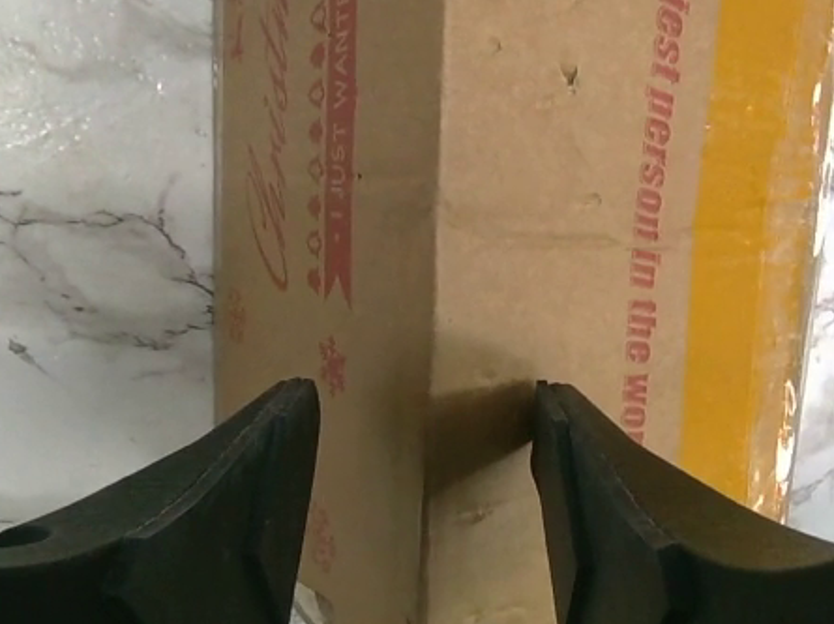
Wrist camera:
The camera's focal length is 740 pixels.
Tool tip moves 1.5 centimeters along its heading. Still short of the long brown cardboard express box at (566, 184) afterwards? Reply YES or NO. YES.
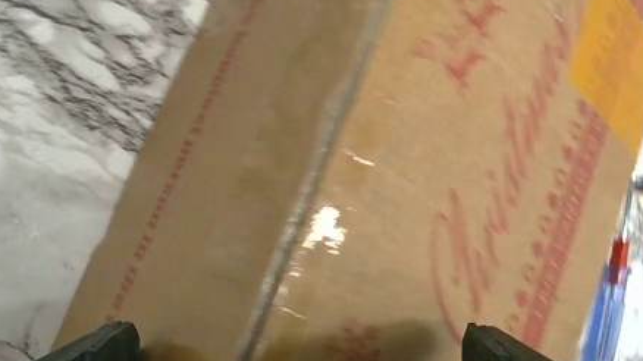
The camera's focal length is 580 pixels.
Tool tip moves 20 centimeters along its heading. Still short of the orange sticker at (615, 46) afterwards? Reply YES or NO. NO.
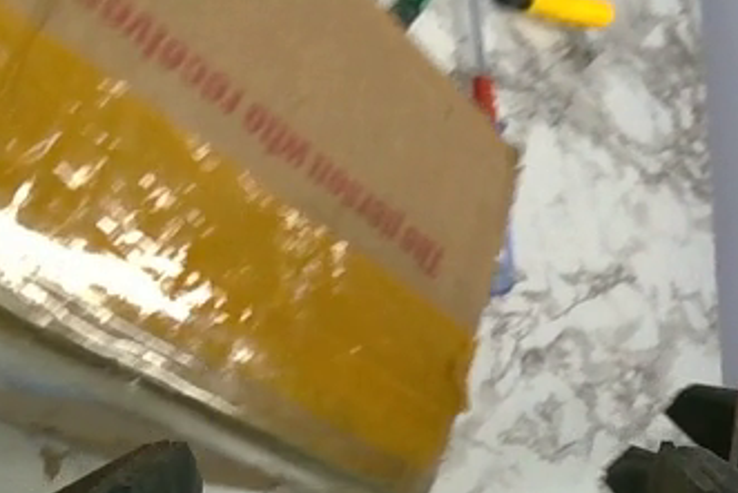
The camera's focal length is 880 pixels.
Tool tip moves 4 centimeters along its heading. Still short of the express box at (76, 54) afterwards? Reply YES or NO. YES.
